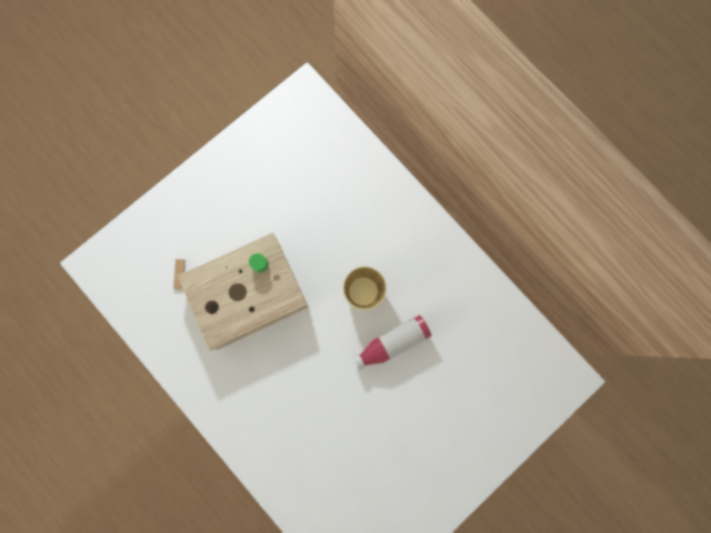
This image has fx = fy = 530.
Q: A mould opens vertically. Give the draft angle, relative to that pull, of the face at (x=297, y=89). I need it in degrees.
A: 90°.
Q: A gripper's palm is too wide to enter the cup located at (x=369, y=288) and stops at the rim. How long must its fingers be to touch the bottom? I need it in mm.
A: 72 millimetres.
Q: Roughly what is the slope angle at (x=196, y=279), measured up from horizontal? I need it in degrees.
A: 0°.
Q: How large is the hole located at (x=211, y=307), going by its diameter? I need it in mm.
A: 27 millimetres.
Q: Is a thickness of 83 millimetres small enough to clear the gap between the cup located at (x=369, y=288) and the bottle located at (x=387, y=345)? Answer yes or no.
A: No.
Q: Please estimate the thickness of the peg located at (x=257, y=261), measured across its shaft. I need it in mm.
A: 33 millimetres.
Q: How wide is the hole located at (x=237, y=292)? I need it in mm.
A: 36 millimetres.
